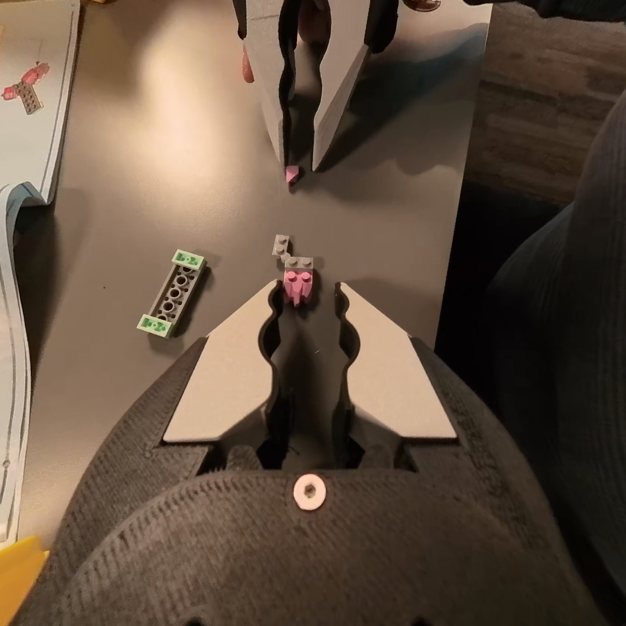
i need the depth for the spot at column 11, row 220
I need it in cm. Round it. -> Maybe 14 cm.
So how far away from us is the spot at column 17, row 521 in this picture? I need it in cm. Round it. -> I'd estimate 12 cm.
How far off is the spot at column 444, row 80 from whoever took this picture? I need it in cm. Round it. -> Approximately 21 cm.
